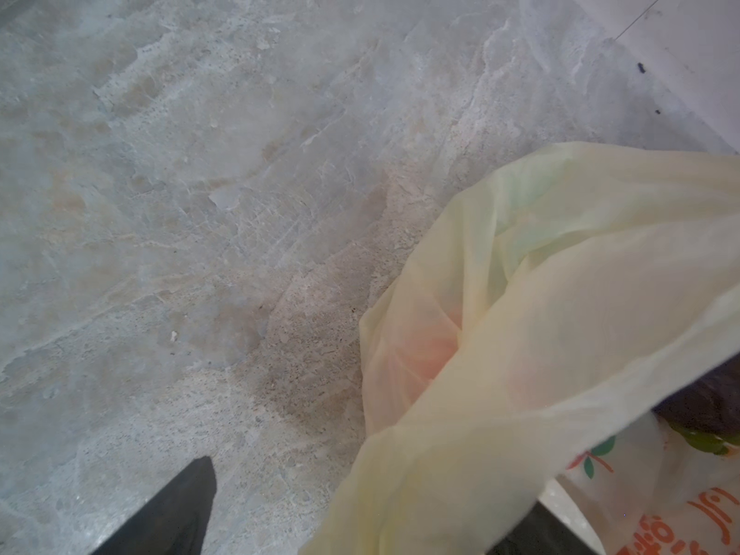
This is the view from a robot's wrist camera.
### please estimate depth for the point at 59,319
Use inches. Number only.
5.4

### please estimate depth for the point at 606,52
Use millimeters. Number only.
332

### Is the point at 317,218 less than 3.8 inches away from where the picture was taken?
no

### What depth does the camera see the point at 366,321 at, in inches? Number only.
7.4

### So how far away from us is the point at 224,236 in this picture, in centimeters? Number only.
17.2

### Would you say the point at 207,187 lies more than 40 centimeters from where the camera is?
no

